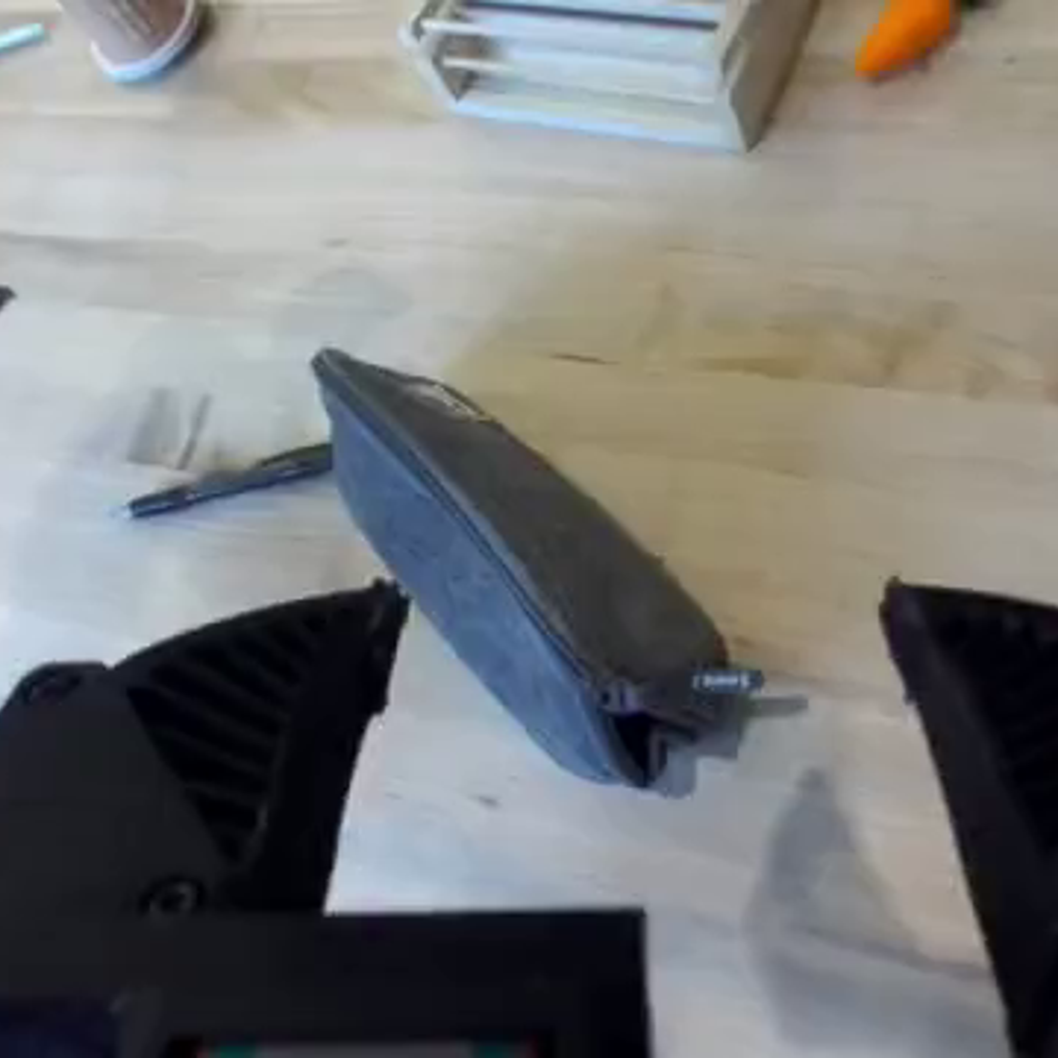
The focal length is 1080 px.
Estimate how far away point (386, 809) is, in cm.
48.1
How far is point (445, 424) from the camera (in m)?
0.447
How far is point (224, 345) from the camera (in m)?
0.608
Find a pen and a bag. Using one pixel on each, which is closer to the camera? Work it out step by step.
Pen: pixel (230, 480), depth ~ 56.4 cm
Bag: pixel (518, 574), depth ~ 39.3 cm
Depths: 39.3 < 56.4
Closer to the camera: bag
